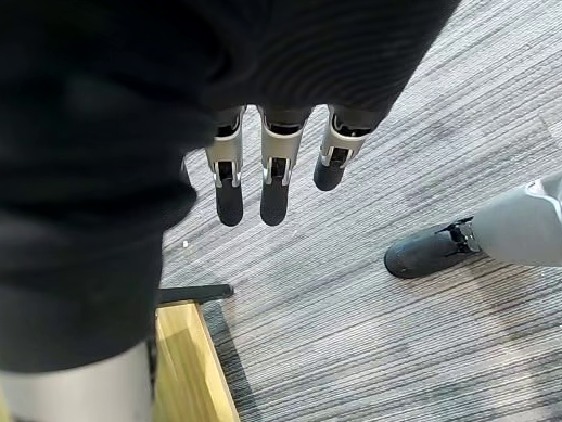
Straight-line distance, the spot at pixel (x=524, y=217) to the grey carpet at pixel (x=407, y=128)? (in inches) They're about 11.3 in apart.
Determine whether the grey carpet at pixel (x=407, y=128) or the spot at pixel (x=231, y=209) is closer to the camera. The spot at pixel (x=231, y=209).
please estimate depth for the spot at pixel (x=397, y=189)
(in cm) 55.0 cm or so.
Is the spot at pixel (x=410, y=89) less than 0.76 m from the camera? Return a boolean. true
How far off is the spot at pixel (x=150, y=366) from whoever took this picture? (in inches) Roughly 2.5 in from the viewpoint.
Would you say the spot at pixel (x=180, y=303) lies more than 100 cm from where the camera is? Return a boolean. false
